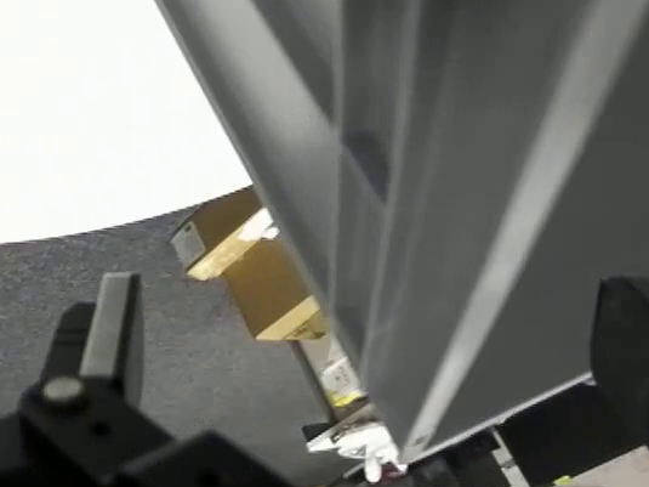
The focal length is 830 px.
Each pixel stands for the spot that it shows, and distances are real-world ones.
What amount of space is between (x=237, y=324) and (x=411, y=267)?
325.9 cm

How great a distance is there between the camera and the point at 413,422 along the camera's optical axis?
38.5cm

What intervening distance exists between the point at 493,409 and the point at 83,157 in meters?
0.509

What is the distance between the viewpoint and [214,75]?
0.504 m

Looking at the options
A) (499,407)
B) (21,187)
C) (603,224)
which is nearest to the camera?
(499,407)

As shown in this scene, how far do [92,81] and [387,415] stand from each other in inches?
17.38

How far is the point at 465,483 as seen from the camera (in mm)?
2923

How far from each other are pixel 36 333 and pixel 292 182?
2512 mm

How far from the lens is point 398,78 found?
0.230 meters

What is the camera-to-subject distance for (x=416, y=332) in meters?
0.317

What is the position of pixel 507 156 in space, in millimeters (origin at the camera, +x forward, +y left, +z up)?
(182, -38, 19)

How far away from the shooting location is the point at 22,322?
2627mm

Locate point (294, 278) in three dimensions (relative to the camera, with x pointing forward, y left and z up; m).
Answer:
(2.507, 0.097, -0.104)

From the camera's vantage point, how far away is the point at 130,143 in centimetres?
82.7

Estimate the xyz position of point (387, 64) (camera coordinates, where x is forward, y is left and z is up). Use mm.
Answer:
(232, -17, 49)

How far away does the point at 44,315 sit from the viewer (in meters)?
2.667

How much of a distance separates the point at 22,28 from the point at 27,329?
2.243 meters

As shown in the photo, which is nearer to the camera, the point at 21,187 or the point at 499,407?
the point at 499,407

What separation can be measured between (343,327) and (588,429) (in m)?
2.610

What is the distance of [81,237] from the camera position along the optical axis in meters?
2.374

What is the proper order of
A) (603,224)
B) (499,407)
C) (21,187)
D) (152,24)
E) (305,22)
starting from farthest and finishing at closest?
(21,187) → (152,24) → (603,224) → (499,407) → (305,22)

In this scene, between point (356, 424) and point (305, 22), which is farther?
point (356, 424)

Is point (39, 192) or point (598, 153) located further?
point (39, 192)
